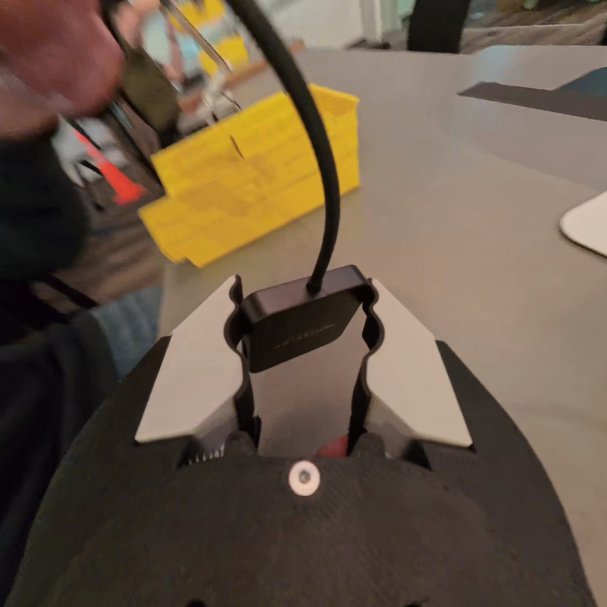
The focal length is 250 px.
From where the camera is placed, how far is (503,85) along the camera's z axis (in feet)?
1.362

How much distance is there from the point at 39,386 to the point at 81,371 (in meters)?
0.034

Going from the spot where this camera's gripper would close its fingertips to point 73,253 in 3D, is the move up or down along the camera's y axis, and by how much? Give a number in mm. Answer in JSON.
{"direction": "up", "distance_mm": 47}

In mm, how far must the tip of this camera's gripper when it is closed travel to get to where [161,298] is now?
314

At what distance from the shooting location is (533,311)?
0.623 feet

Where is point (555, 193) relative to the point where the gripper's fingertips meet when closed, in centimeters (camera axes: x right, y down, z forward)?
(24.7, -9.3, 9.7)

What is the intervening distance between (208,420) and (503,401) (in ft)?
0.604

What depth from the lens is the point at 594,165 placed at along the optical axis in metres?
0.255

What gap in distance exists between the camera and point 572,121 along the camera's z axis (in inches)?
12.04

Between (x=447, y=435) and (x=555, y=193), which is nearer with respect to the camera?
(x=447, y=435)

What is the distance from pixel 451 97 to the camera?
44.9cm

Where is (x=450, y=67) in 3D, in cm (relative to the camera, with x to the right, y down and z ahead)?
(31.1, -49.8, 53.7)

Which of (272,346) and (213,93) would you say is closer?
(272,346)

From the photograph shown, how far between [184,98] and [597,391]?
1.933 metres

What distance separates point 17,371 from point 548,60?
2.784 ft

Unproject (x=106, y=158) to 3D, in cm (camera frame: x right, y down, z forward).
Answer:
(-241.3, -177.9, 311.8)

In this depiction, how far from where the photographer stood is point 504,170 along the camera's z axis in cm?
29.2

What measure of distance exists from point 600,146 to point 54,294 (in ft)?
8.598

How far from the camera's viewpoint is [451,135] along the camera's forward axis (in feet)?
1.223

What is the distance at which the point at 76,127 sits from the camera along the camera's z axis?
261.6cm

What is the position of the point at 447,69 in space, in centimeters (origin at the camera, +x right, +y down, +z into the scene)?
(30.2, -49.1, 53.4)

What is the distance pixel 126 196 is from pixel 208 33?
255.5 cm

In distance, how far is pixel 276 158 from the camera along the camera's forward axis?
11.77 inches

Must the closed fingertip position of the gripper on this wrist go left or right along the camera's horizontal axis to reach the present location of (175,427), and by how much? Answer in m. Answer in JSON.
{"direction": "left", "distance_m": 0.032}

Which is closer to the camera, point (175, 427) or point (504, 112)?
point (175, 427)

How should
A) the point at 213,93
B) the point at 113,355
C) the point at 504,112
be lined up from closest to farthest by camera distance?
the point at 113,355 → the point at 504,112 → the point at 213,93

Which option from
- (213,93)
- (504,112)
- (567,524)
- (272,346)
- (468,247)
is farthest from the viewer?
(213,93)
